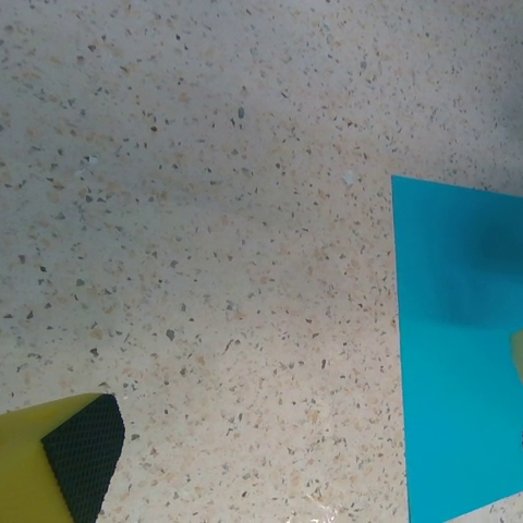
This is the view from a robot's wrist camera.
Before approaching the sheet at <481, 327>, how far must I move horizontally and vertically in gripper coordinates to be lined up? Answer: 9.7cm to the right, then 8.2cm down
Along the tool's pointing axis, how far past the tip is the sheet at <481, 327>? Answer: 14.8cm
